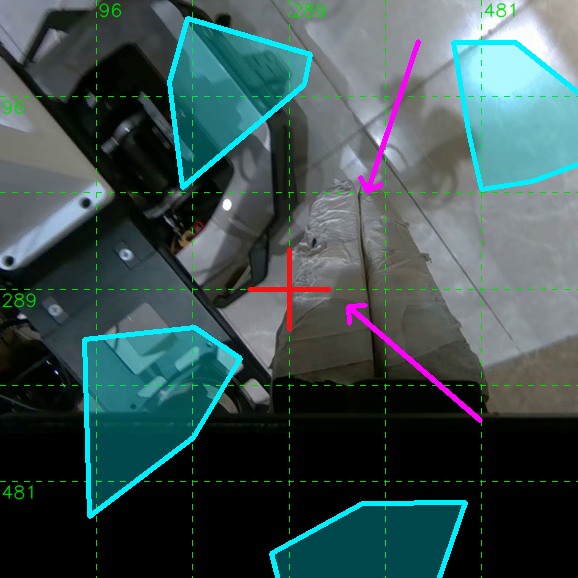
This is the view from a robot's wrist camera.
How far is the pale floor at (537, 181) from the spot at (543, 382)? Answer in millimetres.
Around 378 millimeters

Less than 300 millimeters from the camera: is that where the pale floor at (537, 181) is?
No

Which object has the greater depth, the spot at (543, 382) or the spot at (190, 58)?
The spot at (543, 382)

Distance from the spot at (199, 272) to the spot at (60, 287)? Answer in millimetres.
Around 291 millimeters

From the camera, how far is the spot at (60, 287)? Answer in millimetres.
Around 423 millimeters

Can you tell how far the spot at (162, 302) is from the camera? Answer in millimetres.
Around 422 millimeters

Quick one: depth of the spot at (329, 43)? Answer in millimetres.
Around 737 millimeters

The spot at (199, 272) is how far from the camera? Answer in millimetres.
Around 702 millimeters

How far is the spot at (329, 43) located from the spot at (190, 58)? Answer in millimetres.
Around 285 millimeters

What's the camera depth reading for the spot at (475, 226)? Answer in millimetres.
Around 732 millimeters

